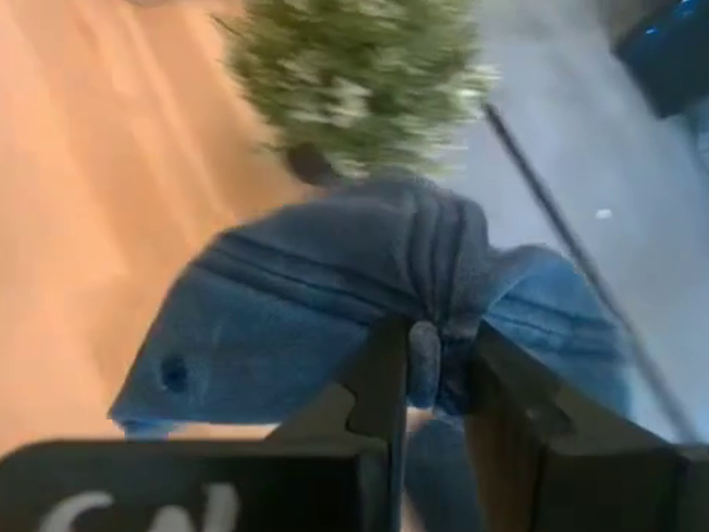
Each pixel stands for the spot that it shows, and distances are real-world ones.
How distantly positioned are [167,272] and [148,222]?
0.05m

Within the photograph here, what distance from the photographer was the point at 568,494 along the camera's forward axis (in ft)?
0.17

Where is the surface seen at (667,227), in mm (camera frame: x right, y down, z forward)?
(1356, -168, 2055)

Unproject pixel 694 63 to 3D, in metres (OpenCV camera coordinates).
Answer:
(1.667, -0.994, 2.312)

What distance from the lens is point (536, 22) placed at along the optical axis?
223.7 centimetres

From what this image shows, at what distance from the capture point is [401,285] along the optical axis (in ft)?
0.35

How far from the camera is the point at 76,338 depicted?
0.36m

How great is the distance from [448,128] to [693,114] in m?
2.76

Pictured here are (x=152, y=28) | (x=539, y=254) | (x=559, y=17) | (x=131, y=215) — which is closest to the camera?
(x=539, y=254)

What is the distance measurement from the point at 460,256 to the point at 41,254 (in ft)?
1.21

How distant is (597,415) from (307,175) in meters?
0.42

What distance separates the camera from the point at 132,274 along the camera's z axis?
0.39 m

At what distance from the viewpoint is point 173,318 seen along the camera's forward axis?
121 millimetres

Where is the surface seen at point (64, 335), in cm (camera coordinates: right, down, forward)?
(-20.6, 4.9, 36.0)

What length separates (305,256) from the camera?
11.4 centimetres

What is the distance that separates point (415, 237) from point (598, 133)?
2347 millimetres

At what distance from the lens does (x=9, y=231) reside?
369 millimetres

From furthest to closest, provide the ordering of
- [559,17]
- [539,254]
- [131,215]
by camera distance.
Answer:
[559,17] > [131,215] > [539,254]

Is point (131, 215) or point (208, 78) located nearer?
point (131, 215)

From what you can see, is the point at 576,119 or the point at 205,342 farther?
the point at 576,119

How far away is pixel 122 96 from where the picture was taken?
439mm

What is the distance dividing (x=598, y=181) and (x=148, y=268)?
79.24 inches

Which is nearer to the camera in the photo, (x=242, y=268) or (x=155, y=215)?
(x=242, y=268)
